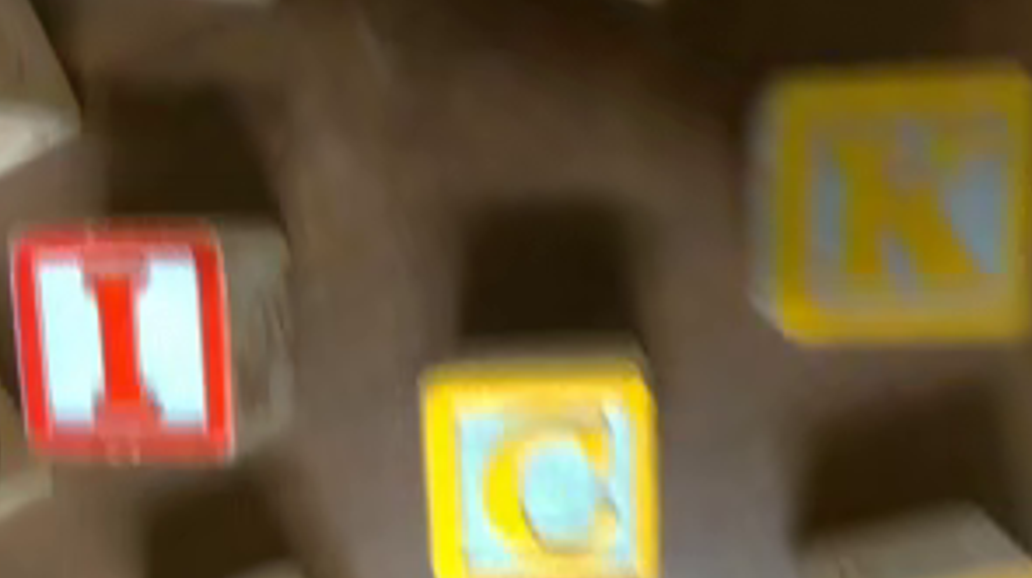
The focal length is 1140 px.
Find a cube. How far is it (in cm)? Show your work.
Pixel: (148, 299)
Endpoints: (152, 225), (152, 460)
Apparent span = 460 - 225 = 235 px
Real span ≈ 3.1 cm
Depth = focal length × real span / apparent span = 1140 × 3.1 / 235 = 15.0 cm
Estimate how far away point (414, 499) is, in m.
0.18
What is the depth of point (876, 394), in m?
0.17
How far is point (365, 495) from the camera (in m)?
0.18
